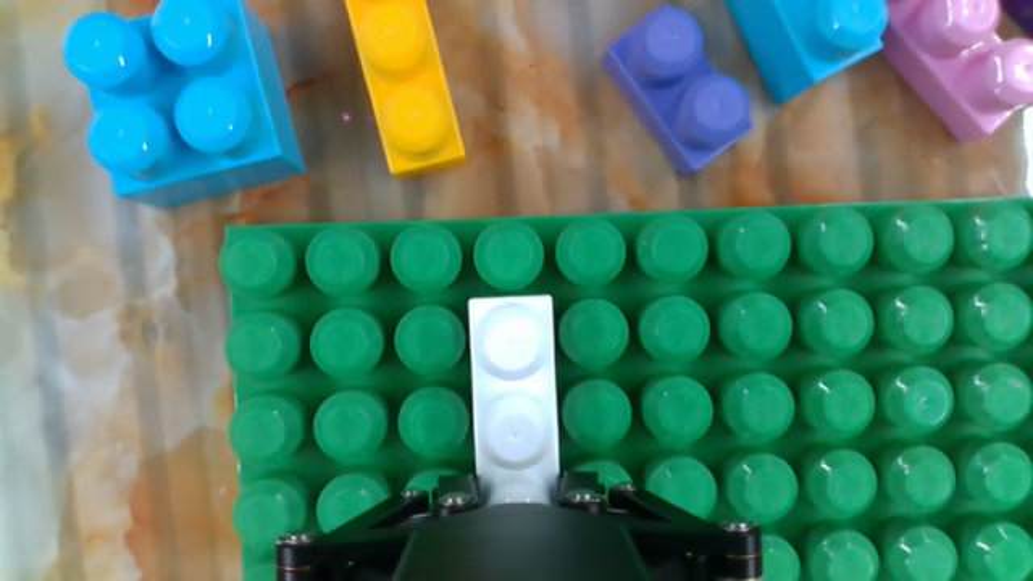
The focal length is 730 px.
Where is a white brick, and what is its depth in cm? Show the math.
Pixel: (515, 384)
Opposite edges: (471, 401), (555, 398)
Span in the image = sqrt((555 - 471)^2 + (401 - 398)^2) = 84 px
Real span: about 2.0 cm
Distance = focal length * real span / span in the image = 730 * 2.0 / 84 = 17.4 cm
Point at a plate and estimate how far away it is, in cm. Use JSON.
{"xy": [807, 402], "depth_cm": 22.9}
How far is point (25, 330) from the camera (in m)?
0.307
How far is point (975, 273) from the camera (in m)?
0.240
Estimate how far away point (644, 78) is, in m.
0.289
